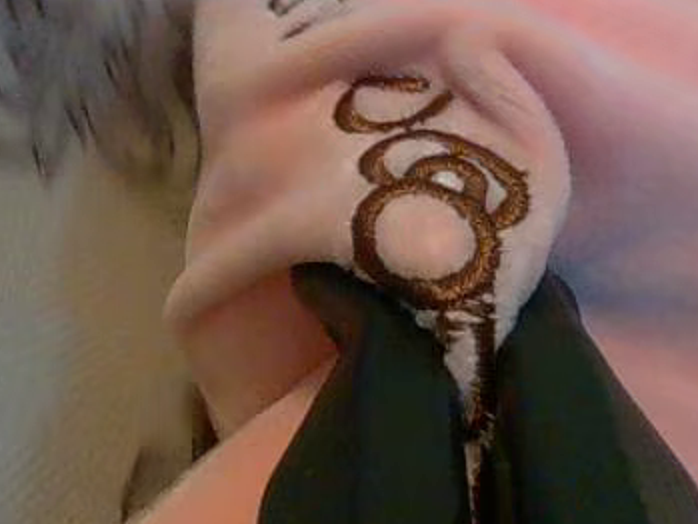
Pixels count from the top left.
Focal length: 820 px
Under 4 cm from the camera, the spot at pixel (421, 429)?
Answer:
no
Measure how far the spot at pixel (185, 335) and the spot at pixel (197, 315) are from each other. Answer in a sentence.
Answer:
They're about 0.8 cm apart.
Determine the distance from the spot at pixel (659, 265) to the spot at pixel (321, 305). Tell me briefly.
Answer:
About 4.3 cm, straight-line.
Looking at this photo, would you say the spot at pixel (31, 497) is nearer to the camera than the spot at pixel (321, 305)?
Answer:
no
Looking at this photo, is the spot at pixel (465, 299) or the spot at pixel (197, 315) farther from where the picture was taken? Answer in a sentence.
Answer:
It would be the spot at pixel (197, 315).
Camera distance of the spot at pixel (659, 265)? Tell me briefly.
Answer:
Maybe 10.0 cm.
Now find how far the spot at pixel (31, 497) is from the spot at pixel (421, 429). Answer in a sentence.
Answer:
That's roughly 9.0 cm.
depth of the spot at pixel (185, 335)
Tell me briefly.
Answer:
Maybe 12.5 cm.
